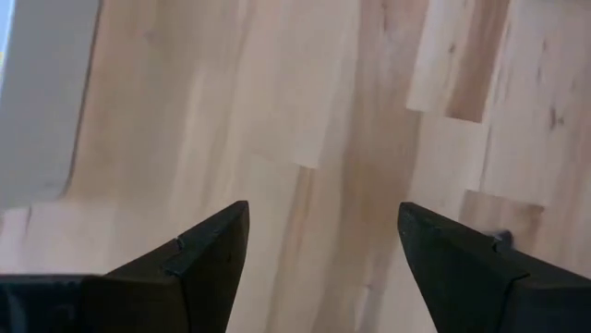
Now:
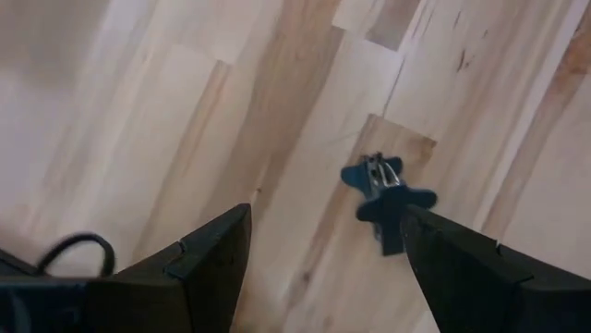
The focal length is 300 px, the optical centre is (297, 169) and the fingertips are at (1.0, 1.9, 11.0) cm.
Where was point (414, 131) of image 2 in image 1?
[517, 201]
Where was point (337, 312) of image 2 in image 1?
out of view
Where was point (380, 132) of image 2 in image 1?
[482, 207]
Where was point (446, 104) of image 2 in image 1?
[548, 165]
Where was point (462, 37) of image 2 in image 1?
[548, 92]
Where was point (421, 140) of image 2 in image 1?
[527, 208]
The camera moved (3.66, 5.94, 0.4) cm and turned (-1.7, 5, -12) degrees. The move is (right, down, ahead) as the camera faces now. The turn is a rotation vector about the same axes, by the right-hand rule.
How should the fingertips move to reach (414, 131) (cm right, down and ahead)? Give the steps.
Same point in image 1: (517, 201)
Lens distortion: small
Without the rotation = (517, 201) rotated by (1.7, -5, 12) degrees = (469, 230)
Disparity in y = 230 − 131 = 99 px
Pixels from centre = 230 − 169 = 61 px
Depth = (focal length × move down − pixels from centre × move ahead) ÷ disparity = (300 × 5.94 − 61 × 0.4) ÷ 99 = (1782 − 24.4) ÷ 99 = 1757.6 ÷ 99 = 17.8 cm
Right of the camera = (x − centre x) × depth ÷ focal length = (414 − 297) × 17.8 ÷ 300 = 6.9 cm
Down from the camera = (y − centre y) × depth ÷ focal length = (131 − 169) × 17.8 ÷ 300 = -2.3 cm
Offset = (right, down, depth) − fingertips = (6.9, -2.3, 17.8) − (1.0, 1.9, 11.0) = (5.9, -4.2, 6.8) cm
Between the fingers? no
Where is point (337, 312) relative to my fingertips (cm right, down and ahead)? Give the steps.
Same point in image 1: out of view, so can't triangulate
Estimated depth ≈ 18.1 cm
Right of the camera = (x − centre x) × depth ÷ focal length = (337 − 297) × 18.1 ÷ 300 = 2.4 cm
Down from the camera = (y − centre y) × depth ÷ focal length = (312 − 169) × 18.1 ÷ 300 = 8.6 cm
Offset = (right, down, depth) − fingertips = (2.4, 8.6, 18.1) − (1.0, 1.9, 11.0) = (1.4, 6.7, 7.1) cm
Between the fingers? no
